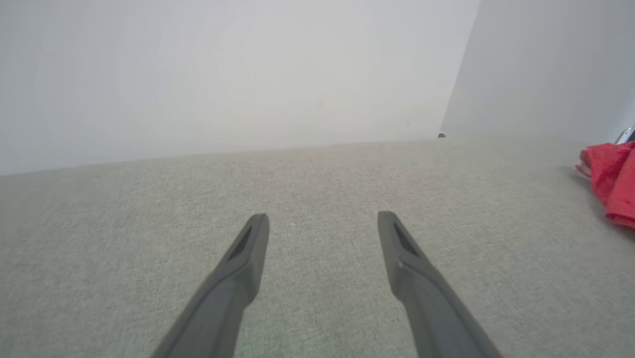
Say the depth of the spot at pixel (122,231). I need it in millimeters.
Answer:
213 mm
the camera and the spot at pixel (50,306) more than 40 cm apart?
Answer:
no
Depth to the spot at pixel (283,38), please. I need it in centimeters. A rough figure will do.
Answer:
49 cm
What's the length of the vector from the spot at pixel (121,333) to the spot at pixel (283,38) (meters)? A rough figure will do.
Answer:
0.48 m
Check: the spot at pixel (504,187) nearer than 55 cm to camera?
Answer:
yes
